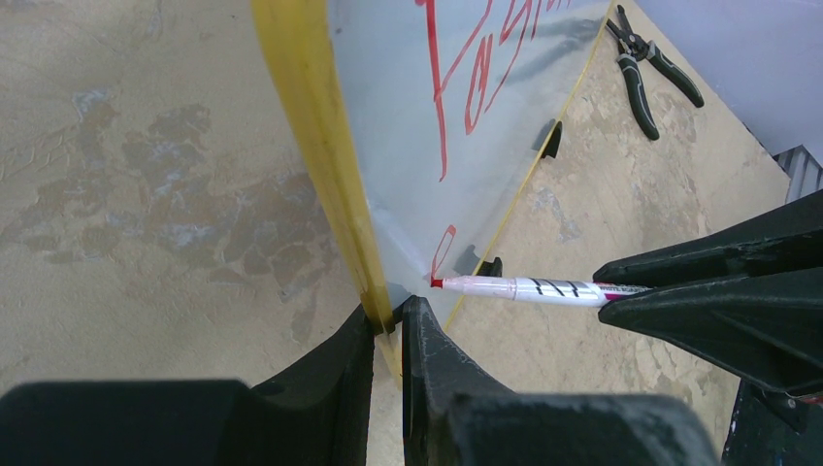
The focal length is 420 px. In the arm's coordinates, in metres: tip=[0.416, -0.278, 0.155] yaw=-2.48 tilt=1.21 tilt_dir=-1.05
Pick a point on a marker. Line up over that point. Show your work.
Marker: pixel (536, 290)
Going straight down, the gripper lands at: (395, 305)
Gap right in the picture: about 0.058 m
Gap up in the picture: about 0.009 m
Picture right, in the arm's axes = (cos(yaw), sin(yaw)) = (cos(-2.48), sin(-2.48)) = (-0.789, -0.614)
Picture up, in the arm's axes = (-sin(yaw), cos(yaw)) = (0.614, -0.789)
Move = gap right * picture right + gap up * picture up = 0.058 * (-0.789, -0.614) + 0.009 * (0.614, -0.789) = (-0.040, -0.043) m
Target = tip + move = (0.416, -0.278) + (-0.040, -0.043) = (0.376, -0.321) m
Distance to move = sqrt((-0.040)^2 + (-0.043)^2) = 0.059 m
Lined up before moving (within 0.02 m)? 0.059 >= 0.02, so no
